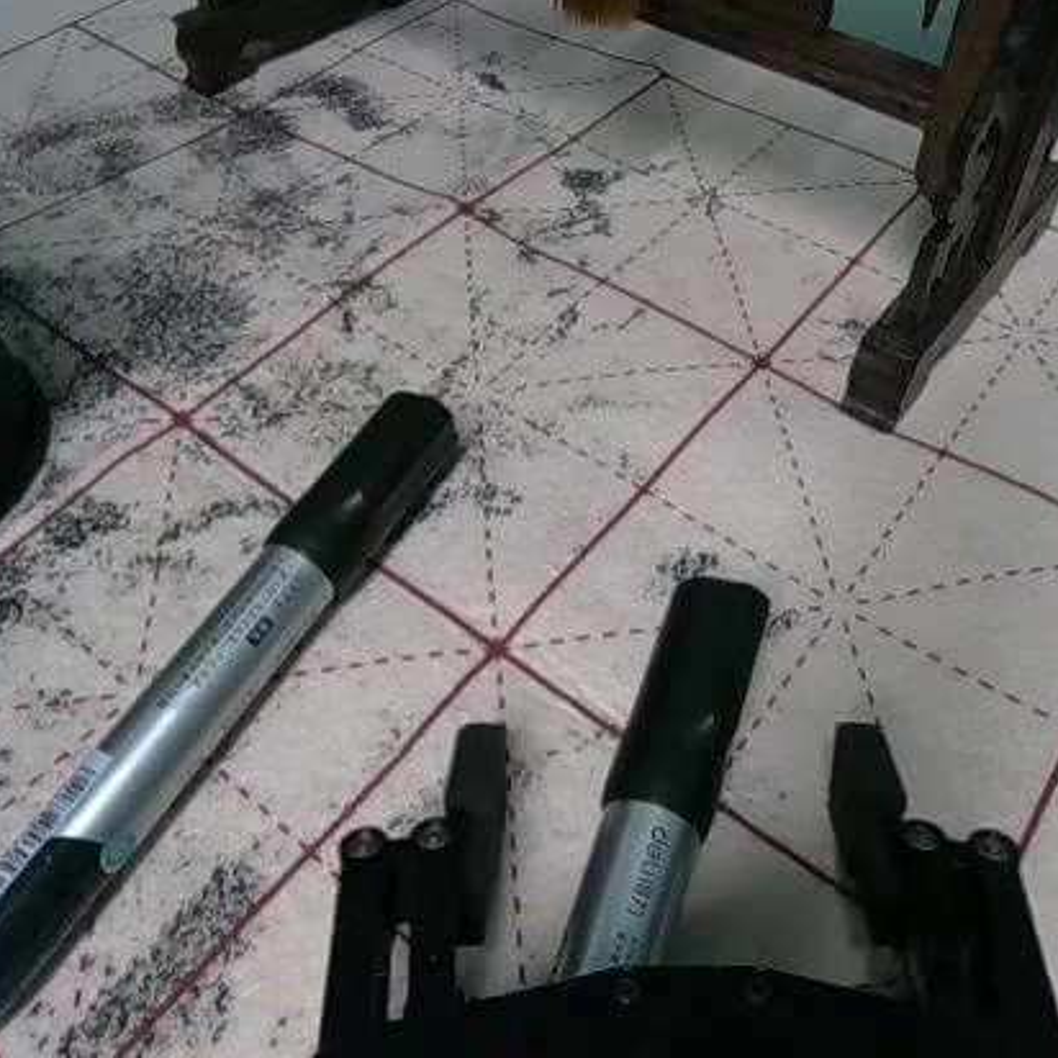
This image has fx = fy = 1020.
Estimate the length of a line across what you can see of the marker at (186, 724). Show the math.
Physical size ≈ 1.5 cm
Edge pixels: (147, 692), (214, 747)
Apparent size = sqrt((214 - 147)^2 + (747 - 692)^2) = 87 px
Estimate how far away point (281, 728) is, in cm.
19.0
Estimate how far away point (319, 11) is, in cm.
35.4
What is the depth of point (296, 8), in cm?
34.6
